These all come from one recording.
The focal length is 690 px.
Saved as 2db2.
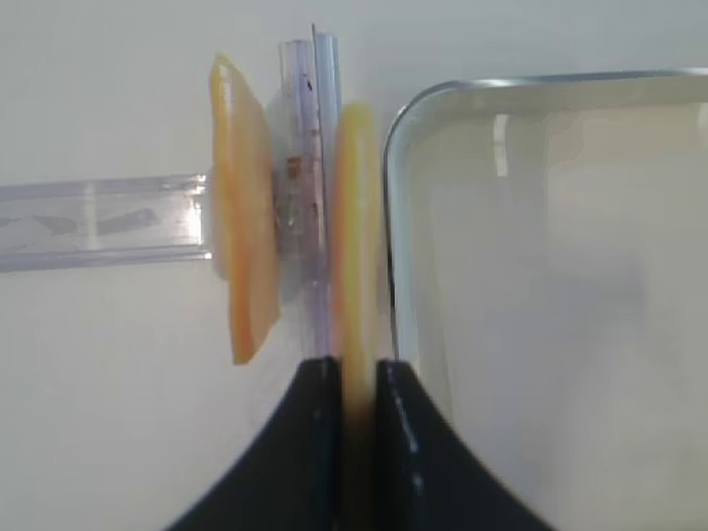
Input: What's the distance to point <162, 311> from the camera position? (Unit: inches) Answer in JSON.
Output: {"estimate_in": 11.1}
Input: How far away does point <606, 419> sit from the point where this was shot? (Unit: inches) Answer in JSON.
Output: {"estimate_in": 11.4}
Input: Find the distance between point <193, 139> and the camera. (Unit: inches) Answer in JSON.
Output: {"estimate_in": 10.8}
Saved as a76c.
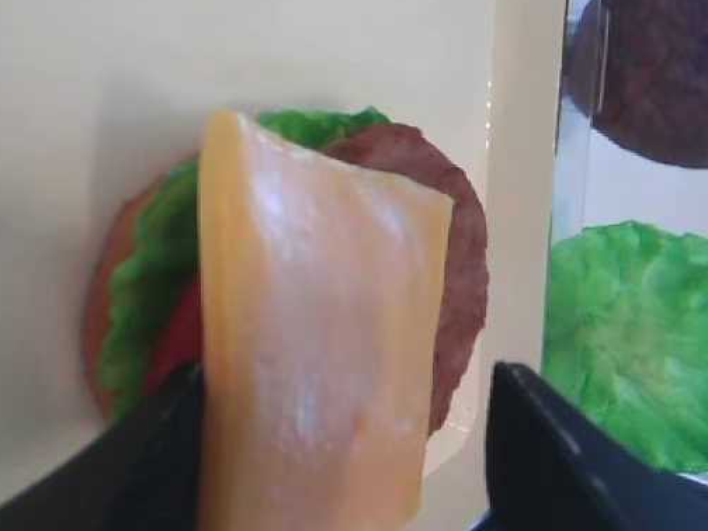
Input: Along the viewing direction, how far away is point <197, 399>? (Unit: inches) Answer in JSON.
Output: {"estimate_in": 4.1}
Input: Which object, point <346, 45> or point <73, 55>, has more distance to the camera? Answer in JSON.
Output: {"estimate": "point <346, 45>"}
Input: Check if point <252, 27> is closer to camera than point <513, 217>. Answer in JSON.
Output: {"estimate": true}
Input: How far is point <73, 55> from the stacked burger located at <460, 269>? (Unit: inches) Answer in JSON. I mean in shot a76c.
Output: {"estimate_in": 4.3}
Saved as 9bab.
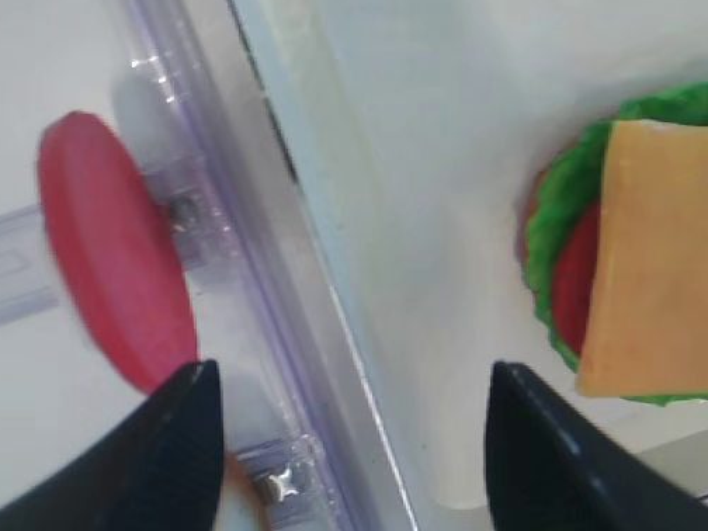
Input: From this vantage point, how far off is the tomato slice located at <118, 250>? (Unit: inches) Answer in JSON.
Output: {"estimate_in": 6.3}
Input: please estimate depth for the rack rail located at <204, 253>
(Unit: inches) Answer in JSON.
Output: {"estimate_in": 9.4}
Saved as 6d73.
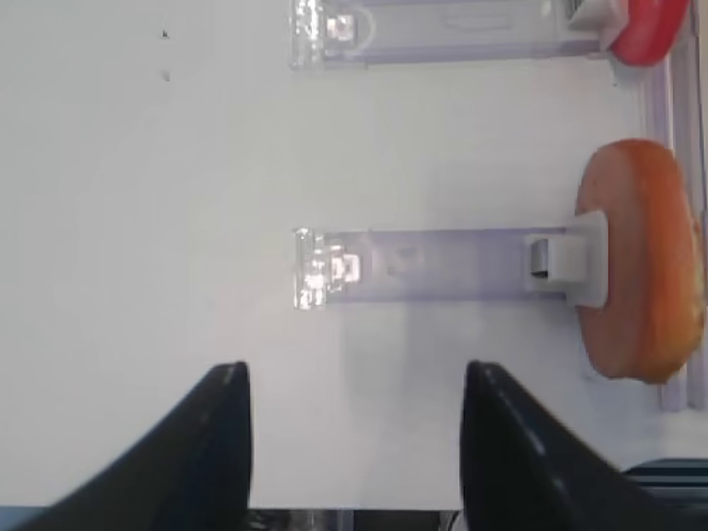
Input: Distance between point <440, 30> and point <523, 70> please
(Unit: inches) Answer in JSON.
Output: {"estimate_in": 1.7}
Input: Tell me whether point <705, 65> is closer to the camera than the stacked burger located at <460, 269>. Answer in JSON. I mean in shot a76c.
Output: {"estimate": false}
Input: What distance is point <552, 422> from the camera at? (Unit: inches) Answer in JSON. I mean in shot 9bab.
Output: {"estimate_in": 3.8}
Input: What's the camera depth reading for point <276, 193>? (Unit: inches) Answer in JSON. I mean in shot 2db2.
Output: {"estimate_in": 10.8}
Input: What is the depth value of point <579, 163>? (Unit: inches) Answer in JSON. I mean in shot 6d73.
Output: {"estimate_in": 12.5}
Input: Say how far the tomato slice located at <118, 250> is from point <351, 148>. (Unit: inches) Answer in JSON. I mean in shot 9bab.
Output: {"estimate_in": 3.8}
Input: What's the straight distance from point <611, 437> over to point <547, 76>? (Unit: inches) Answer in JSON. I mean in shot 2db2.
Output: {"estimate_in": 5.9}
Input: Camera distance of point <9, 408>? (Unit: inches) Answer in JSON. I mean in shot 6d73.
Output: {"estimate_in": 12.9}
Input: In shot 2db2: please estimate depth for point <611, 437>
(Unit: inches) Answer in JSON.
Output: {"estimate_in": 11.5}
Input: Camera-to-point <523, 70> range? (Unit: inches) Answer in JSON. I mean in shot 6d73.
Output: {"estimate_in": 12.6}
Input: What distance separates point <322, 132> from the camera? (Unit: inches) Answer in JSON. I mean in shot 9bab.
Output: {"estimate_in": 8.9}
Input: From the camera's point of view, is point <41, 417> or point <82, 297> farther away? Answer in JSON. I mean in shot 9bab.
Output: {"estimate": "point <41, 417>"}
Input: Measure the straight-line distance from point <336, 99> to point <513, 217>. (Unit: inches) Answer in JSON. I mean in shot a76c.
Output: {"estimate_in": 4.0}
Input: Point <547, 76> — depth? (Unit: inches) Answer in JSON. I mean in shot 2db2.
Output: {"estimate_in": 10.0}
